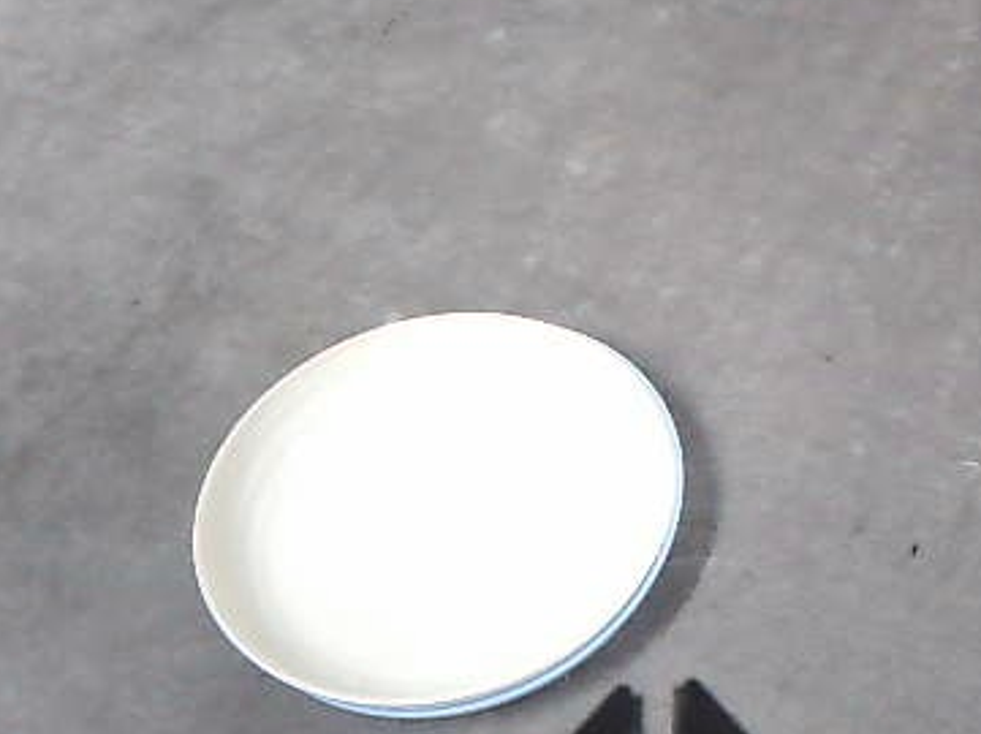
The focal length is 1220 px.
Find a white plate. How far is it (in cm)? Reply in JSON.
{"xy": [441, 515], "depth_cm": 53.4}
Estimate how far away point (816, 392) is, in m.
0.554
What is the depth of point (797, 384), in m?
0.558
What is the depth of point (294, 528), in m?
0.544
